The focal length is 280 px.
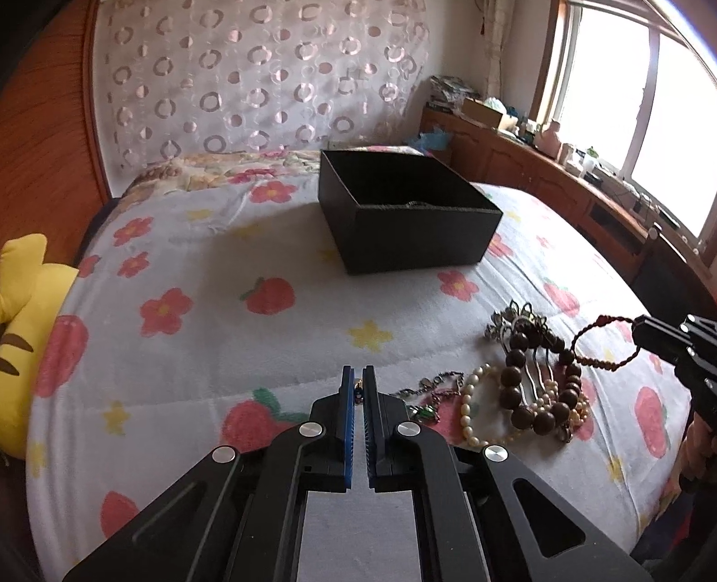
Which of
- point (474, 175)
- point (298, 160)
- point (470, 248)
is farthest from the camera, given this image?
point (474, 175)

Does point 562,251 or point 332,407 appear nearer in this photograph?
point 332,407

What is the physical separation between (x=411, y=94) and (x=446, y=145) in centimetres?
54.6

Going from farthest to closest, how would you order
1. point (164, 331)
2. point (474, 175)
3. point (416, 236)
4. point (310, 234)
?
point (474, 175) → point (310, 234) → point (416, 236) → point (164, 331)

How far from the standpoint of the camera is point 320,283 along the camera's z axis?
19.7 cm

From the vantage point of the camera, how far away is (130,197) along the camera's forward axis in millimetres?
743

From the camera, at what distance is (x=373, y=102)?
5.662 feet

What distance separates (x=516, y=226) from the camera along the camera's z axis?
31.7 centimetres

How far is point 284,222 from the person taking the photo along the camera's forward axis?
0.823 feet

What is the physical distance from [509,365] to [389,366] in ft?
0.248

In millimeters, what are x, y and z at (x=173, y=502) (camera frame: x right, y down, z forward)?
(-45, 50, 41)

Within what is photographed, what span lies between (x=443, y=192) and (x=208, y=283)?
0.773 feet

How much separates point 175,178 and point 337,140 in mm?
1358

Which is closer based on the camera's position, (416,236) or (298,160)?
(416,236)

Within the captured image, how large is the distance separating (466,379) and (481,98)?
90.24 inches

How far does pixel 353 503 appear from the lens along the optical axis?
99 millimetres

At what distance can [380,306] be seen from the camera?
18.7 centimetres

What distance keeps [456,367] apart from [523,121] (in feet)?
6.740

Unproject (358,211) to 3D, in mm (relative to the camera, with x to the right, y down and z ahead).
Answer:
(0, -49, 166)

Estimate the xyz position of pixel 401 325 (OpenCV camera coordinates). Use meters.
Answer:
(0.028, 0.022, 0.178)

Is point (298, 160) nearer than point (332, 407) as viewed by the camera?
No

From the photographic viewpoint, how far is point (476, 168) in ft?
5.194

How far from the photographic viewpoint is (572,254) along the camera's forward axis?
11.83 inches
